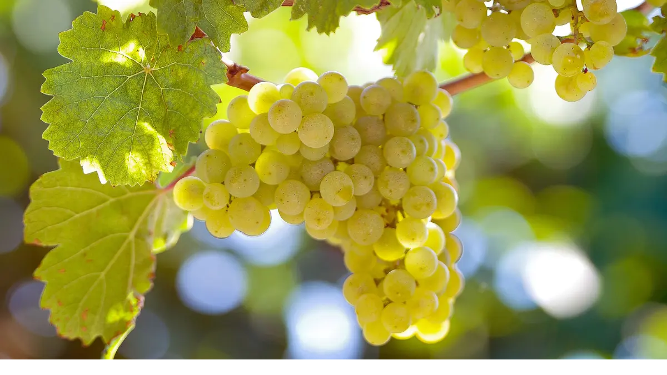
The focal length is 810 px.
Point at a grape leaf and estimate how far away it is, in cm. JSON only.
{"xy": [128, 95], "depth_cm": 33.3}
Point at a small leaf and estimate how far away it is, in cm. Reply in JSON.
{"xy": [95, 249], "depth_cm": 42.0}
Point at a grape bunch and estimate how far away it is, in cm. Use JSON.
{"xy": [346, 188], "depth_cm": 34.5}
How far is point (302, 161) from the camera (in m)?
0.358
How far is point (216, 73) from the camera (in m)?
0.331
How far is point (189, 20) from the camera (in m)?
0.319
